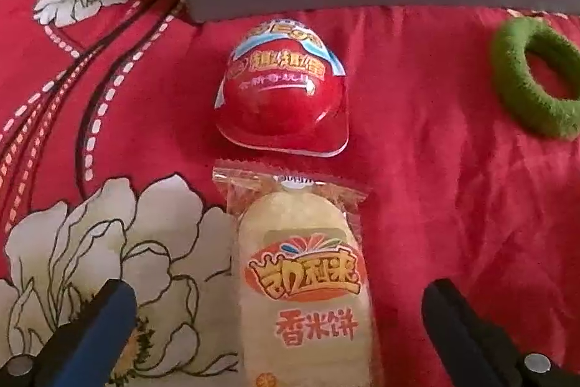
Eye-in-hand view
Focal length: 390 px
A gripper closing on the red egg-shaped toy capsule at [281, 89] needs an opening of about 5 centimeters.
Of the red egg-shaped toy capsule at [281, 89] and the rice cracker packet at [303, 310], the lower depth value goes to the rice cracker packet.
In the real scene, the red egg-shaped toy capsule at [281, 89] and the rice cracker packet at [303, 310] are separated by 7 centimeters, point to point.
